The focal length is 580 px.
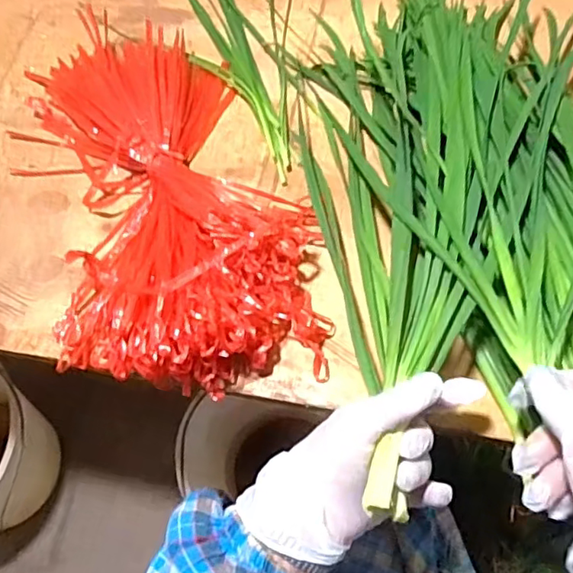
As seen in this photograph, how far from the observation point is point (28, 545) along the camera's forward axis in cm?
94.6

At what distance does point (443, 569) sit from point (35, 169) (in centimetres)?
52.7

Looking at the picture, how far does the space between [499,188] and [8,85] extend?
0.494 m

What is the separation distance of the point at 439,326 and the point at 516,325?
46 mm

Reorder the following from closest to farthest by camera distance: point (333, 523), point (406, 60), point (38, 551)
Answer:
point (333, 523), point (406, 60), point (38, 551)

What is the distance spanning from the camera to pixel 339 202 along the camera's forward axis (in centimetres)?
50.0

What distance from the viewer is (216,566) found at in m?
0.300

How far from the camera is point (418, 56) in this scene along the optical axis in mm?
531

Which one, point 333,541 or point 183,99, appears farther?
point 183,99

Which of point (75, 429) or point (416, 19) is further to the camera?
point (75, 429)

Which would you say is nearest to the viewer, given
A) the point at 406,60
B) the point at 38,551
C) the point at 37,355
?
the point at 37,355

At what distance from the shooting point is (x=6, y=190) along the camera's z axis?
0.547 metres

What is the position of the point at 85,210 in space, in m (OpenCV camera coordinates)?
(-0.182, -0.067, 0.525)

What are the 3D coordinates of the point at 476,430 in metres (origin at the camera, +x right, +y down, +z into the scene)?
(0.134, 0.103, 0.410)

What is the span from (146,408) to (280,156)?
63.6 cm

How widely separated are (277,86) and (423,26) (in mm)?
138

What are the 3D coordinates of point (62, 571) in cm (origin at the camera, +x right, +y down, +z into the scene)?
(-38.8, 49.3, 94.4)

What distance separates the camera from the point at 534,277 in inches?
14.75

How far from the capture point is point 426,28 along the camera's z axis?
540 millimetres

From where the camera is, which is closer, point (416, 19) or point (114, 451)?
point (416, 19)

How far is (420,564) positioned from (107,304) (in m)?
0.336

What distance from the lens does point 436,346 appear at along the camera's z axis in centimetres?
36.7

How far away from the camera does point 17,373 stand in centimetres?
92.5
